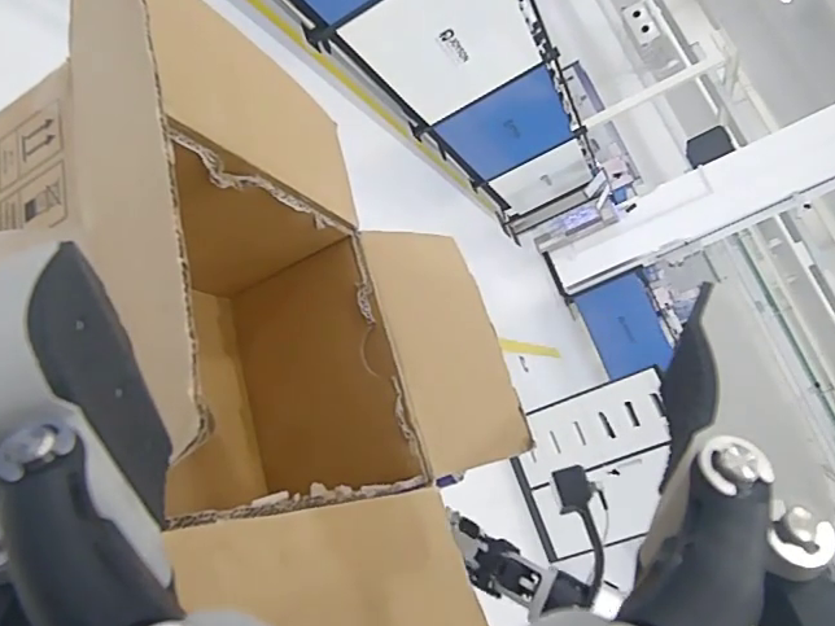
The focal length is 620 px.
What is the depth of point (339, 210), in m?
0.547
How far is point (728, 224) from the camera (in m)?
5.023
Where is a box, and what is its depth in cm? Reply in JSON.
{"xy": [305, 351], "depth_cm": 55.4}
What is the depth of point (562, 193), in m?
5.481
